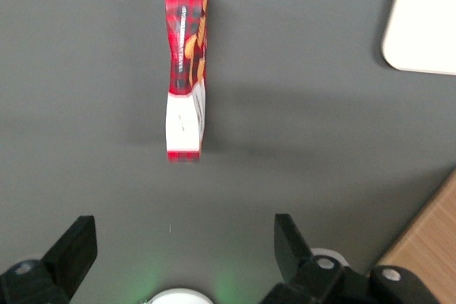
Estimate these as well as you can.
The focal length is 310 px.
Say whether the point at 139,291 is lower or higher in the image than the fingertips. Lower
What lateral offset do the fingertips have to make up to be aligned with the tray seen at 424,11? 31.5 cm to the right
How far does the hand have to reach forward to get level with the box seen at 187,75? 21.4 cm
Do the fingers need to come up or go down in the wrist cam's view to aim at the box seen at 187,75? Up
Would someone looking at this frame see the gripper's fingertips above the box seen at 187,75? No
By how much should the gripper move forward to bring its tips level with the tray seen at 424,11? 28.2 cm
